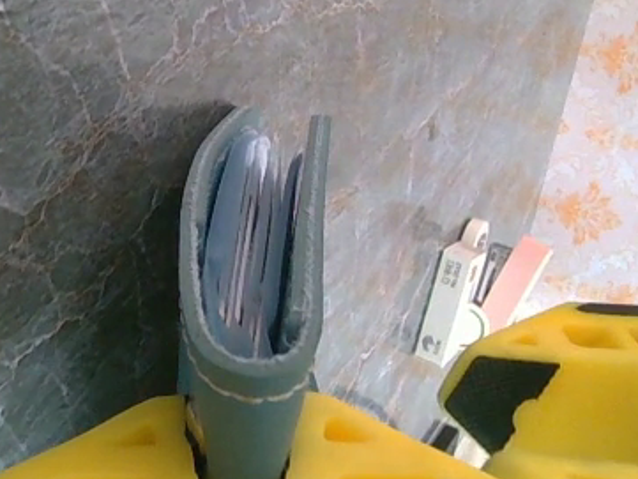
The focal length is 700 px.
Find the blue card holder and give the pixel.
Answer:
[248,266]

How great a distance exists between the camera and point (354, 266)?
0.24 meters

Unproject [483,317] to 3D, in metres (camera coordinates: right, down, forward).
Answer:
(0.081, 0.038, 0.367)

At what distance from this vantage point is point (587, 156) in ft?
2.05

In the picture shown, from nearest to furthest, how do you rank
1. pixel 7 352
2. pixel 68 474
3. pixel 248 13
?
pixel 68 474 < pixel 7 352 < pixel 248 13

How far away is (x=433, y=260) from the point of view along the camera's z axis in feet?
1.10

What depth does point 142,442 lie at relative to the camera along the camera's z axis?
3.12 inches

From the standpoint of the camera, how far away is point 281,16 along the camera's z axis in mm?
144

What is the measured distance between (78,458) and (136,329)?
0.199 feet

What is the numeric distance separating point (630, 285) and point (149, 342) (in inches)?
23.57

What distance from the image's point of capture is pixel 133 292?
0.419ft

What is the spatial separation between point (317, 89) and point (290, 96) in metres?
0.01

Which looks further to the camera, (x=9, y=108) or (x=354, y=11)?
(x=354, y=11)

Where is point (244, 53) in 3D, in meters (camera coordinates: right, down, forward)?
(-0.015, -0.037, 0.136)

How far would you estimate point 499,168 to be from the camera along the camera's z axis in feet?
1.34

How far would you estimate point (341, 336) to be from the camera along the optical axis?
0.814 ft

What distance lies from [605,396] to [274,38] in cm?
9.6

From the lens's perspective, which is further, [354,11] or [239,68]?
[354,11]
